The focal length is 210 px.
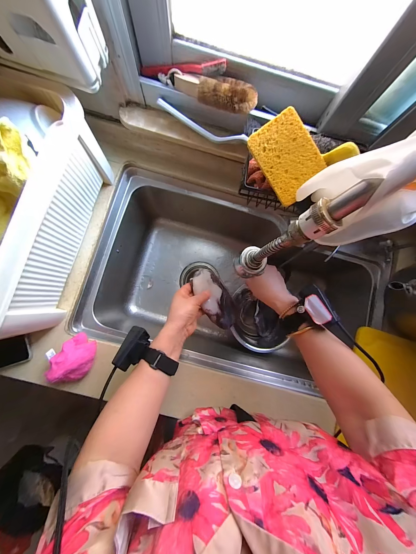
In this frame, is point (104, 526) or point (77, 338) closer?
point (104, 526)

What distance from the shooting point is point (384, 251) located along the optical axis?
0.501 metres

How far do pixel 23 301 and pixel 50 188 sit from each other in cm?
20.2

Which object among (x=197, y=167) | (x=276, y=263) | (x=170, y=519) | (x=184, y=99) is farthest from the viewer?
(x=276, y=263)

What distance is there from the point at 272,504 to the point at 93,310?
477 millimetres

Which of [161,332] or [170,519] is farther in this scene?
[161,332]

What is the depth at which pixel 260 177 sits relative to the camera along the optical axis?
311 mm

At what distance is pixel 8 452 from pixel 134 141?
6.239ft

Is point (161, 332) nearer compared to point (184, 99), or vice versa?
point (161, 332)

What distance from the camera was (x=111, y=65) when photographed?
1.196 ft

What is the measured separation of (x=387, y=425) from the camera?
0.239 meters

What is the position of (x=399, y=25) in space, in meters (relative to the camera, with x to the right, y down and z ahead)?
(0.228, -0.299, 0.246)

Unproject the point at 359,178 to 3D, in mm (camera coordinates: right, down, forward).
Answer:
(124, -81, 170)

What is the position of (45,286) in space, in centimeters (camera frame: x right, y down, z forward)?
(-30.4, 1.8, 38.7)

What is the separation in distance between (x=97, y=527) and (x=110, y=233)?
48.9cm

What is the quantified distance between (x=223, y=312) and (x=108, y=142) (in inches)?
18.94

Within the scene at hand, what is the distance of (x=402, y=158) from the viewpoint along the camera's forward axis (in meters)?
0.148

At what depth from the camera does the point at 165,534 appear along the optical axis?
0.171m

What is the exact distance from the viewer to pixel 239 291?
0.638m

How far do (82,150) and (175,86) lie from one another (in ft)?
0.700

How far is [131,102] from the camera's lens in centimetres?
42.9

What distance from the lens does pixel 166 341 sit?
349mm

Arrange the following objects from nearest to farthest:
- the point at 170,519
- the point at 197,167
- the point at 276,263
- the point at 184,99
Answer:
the point at 170,519 < the point at 184,99 < the point at 197,167 < the point at 276,263
